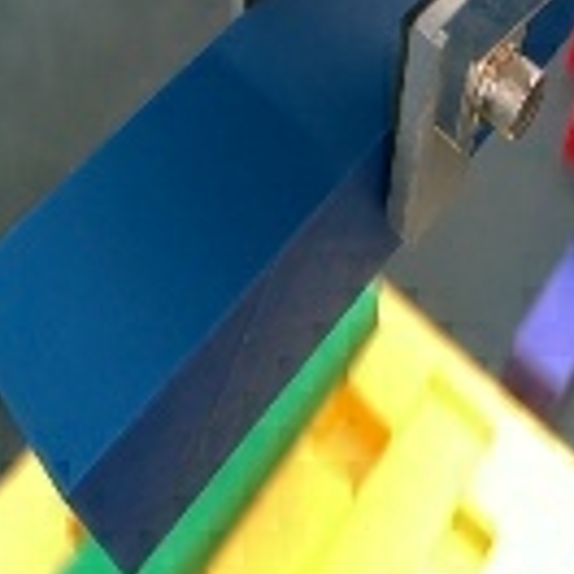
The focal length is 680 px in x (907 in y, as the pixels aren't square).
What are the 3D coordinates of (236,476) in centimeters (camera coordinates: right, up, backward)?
(-2.2, -6.4, -31.1)

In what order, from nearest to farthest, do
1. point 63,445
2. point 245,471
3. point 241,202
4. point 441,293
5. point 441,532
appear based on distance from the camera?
1. point 63,445
2. point 241,202
3. point 245,471
4. point 441,532
5. point 441,293

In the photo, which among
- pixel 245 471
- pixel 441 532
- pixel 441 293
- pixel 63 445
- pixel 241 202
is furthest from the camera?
pixel 441 293

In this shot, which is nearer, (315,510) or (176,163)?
(176,163)

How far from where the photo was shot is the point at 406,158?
135mm

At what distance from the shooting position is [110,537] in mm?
127

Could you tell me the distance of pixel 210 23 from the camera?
0.484 metres

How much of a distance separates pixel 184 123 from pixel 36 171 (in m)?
0.316

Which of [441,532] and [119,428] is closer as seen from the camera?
[119,428]

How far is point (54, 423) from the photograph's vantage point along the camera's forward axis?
114 millimetres

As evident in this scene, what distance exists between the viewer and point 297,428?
33.6cm

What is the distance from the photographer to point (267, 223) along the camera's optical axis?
13.2 centimetres

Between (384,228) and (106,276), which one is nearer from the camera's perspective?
(106,276)

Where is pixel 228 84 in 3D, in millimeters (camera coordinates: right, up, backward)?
(-13, 33, -146)

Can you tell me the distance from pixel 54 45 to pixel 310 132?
1.101 feet

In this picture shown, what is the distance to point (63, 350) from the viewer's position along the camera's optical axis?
0.392ft

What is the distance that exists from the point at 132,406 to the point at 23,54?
0.352 m

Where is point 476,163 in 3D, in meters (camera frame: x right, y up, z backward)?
(0.137, 0.067, -0.487)

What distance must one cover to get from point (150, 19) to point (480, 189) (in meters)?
0.245

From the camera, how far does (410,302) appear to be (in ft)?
1.445

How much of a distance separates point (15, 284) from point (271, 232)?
47mm

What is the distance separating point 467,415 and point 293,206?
0.246 meters

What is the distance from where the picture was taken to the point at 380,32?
152 mm
